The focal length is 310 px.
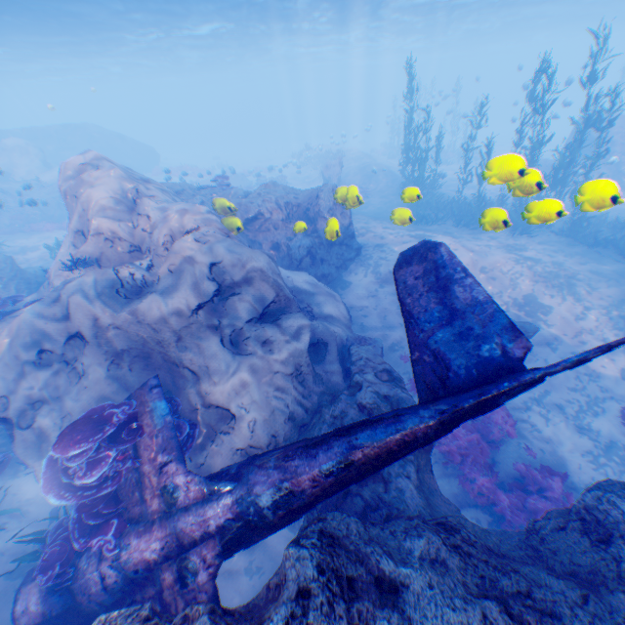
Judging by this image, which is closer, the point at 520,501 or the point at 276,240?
the point at 520,501

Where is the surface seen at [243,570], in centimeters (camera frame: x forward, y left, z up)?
(599, 132, -495)

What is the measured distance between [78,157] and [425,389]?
532 inches

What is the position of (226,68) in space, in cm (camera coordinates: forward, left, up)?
(5422, 1499, 4227)

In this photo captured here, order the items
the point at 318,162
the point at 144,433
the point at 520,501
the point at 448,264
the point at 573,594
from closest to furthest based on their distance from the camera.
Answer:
the point at 573,594, the point at 448,264, the point at 144,433, the point at 520,501, the point at 318,162

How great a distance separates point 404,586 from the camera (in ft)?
10.8

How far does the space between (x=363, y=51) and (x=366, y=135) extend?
21.3m

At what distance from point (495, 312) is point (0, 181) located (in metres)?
39.3

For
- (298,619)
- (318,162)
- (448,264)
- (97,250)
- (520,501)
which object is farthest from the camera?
(318,162)

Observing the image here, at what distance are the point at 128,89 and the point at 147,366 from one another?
96.6 meters

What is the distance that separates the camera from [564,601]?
3246 mm

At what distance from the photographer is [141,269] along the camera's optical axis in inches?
301

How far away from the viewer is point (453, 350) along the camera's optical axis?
4531 millimetres

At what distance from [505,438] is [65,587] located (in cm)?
1049

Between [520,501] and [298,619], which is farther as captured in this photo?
[520,501]

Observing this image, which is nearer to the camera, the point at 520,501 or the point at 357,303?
the point at 520,501

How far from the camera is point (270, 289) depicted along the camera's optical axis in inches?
291

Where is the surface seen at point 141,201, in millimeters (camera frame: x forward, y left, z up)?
(10289, 5643, 3649)

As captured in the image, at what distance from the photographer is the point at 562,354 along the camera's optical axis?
10734 mm

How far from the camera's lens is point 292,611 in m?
2.92

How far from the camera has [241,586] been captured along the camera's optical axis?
5750 millimetres

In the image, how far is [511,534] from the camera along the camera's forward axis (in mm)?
5871

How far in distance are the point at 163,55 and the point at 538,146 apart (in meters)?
43.2
